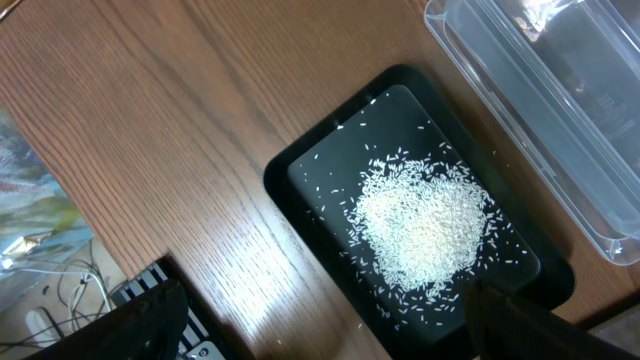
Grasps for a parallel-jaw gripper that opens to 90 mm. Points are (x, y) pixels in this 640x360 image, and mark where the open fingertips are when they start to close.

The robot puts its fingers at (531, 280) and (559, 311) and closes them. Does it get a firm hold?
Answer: Yes

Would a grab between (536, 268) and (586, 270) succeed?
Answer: Yes

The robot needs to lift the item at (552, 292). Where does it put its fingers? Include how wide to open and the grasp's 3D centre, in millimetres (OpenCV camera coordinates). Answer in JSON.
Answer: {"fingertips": [[543, 267], [579, 270]], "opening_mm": 34, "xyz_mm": [241, 90, 325]}

